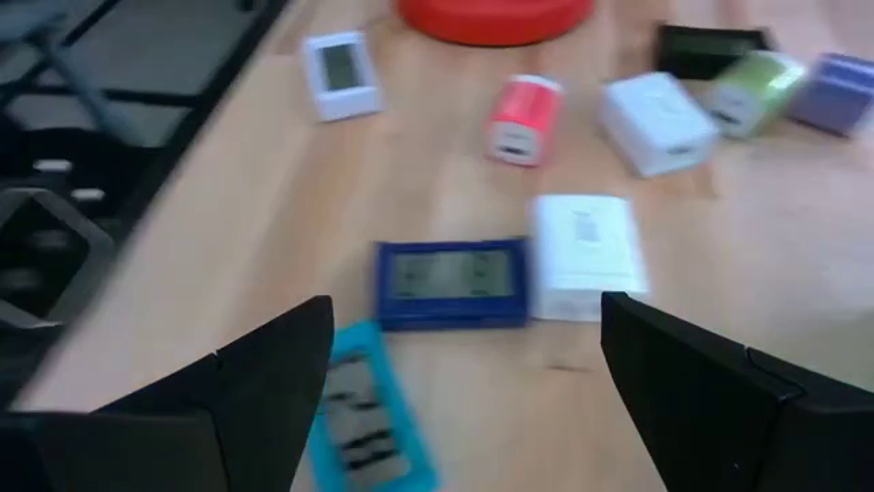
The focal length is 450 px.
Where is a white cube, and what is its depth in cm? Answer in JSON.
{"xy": [657, 123], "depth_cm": 20.8}
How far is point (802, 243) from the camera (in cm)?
19.4
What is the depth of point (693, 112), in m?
0.210
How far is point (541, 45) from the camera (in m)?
0.287
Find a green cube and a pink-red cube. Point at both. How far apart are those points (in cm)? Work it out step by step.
Green cube: pixel (755, 82), depth ≈ 21.5 cm
Pink-red cube: pixel (523, 119), depth ≈ 20.7 cm
Offset across the image ≈ 11.7 cm
Depth offset = 21.5 - 20.7 = 0.8 cm
Total distance = √(offset across the image² + depth offset²) = √(11.7² + 0.8²) = 11.7 cm
